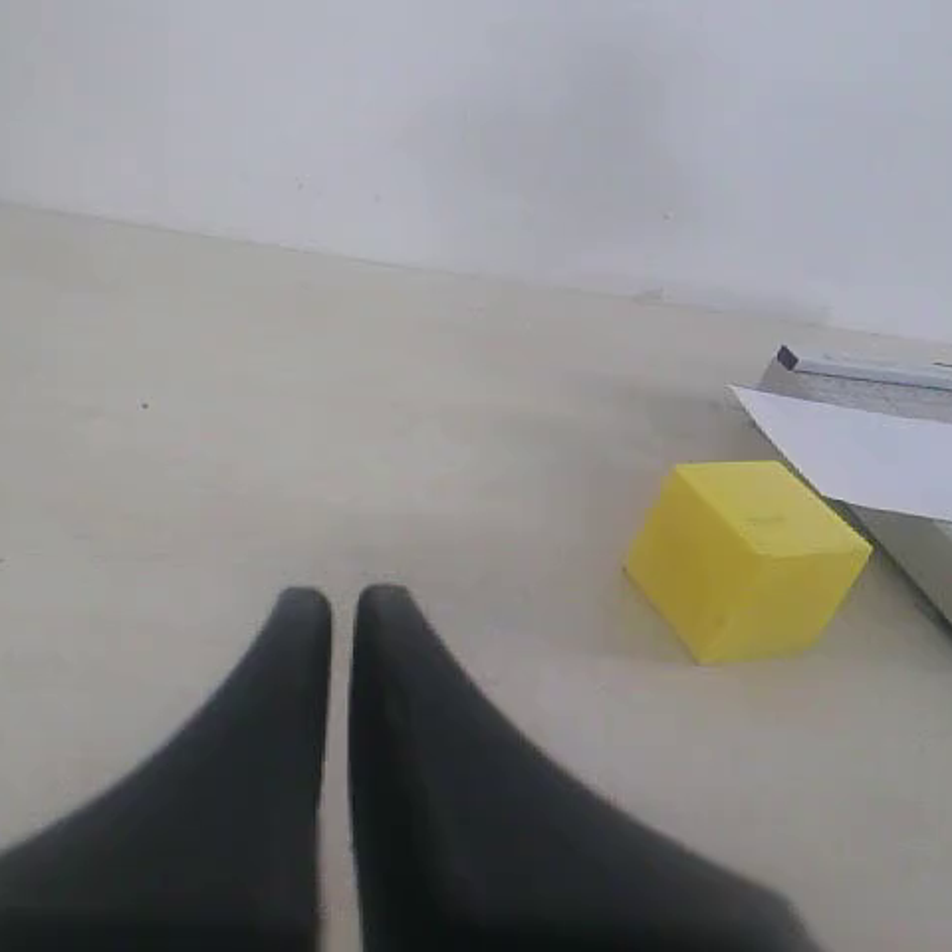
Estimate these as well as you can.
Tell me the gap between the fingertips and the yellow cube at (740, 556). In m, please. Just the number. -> 0.308
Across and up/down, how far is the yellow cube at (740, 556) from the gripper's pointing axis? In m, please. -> right: 0.150, then down: 0.110
